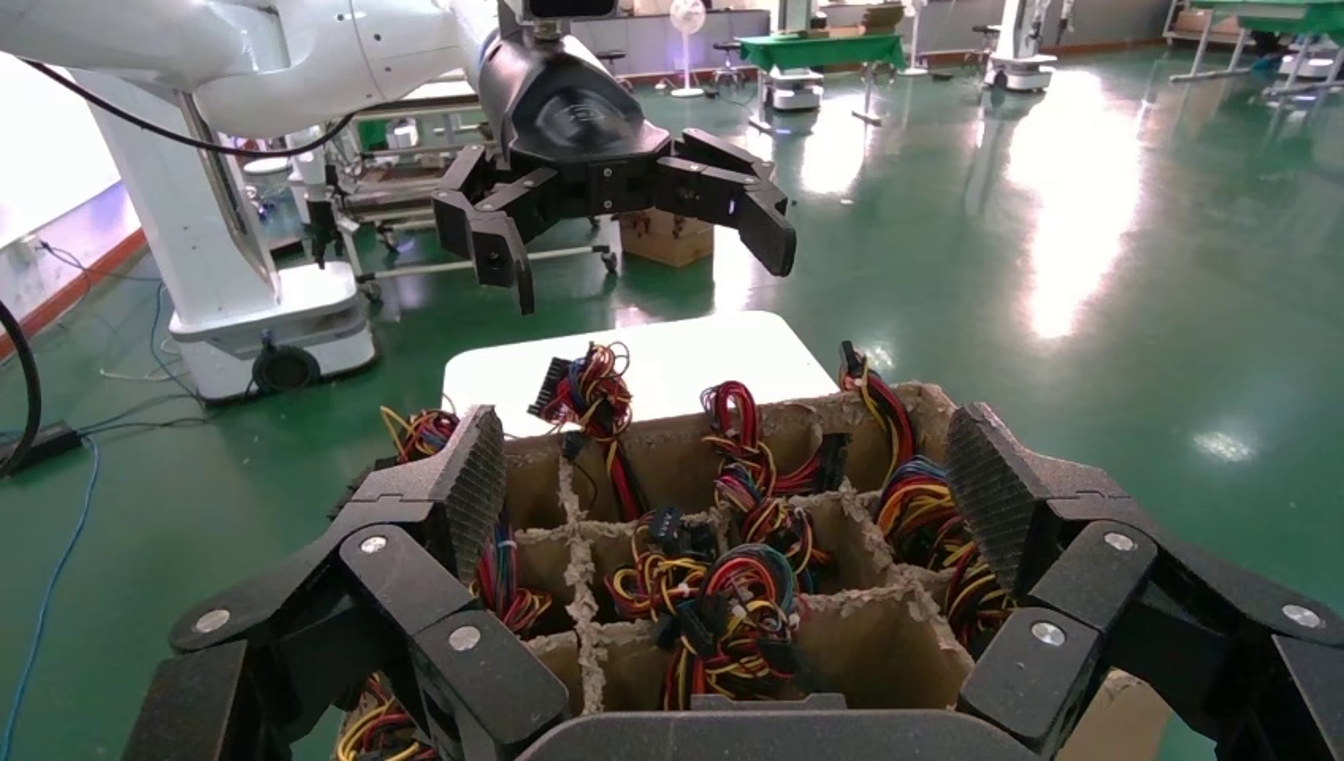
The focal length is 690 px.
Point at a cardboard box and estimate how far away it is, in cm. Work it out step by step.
Pixel: (669, 238)
Edge pixels: (620, 228), (713, 248)
Apparent size = sqrt((713 - 620)^2 + (248 - 228)^2) = 95 px
Actual size ≈ 42.5 cm
Depth = focal length * actual size / apparent size = 690 * 42.5 / 95 = 308.7 cm
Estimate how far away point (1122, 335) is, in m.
2.527
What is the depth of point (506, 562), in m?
0.415
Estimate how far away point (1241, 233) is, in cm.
330.1
